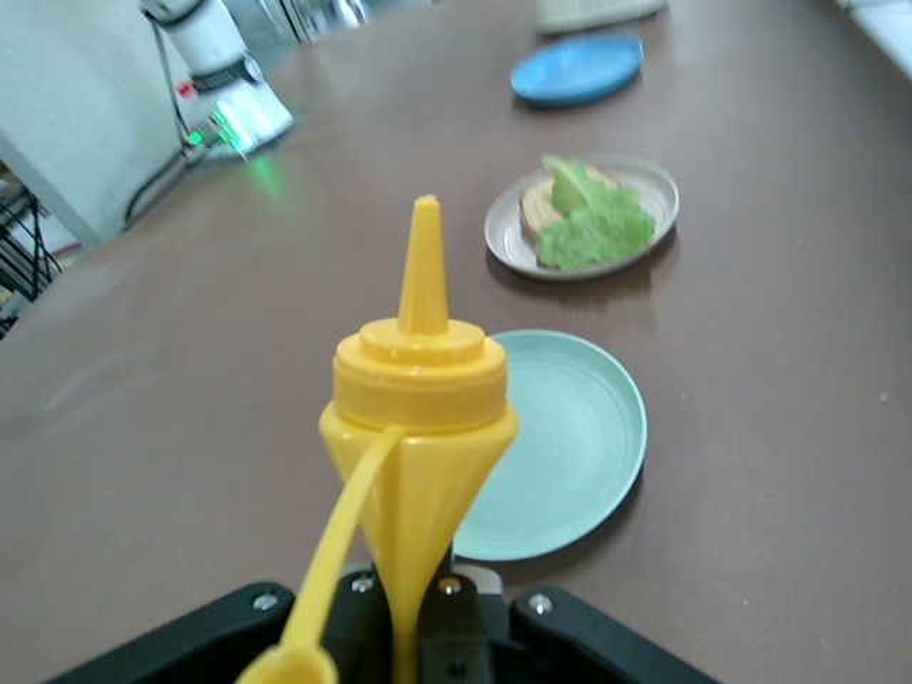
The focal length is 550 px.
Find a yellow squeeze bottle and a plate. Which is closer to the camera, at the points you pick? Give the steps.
Yellow squeeze bottle: at (422, 374), depth ≈ 12.0 cm
Plate: at (567, 470), depth ≈ 38.9 cm
Comparison: 12.0 < 38.9
Closer: yellow squeeze bottle
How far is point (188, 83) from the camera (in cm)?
102.4
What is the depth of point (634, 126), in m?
0.713
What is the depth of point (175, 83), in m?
1.073
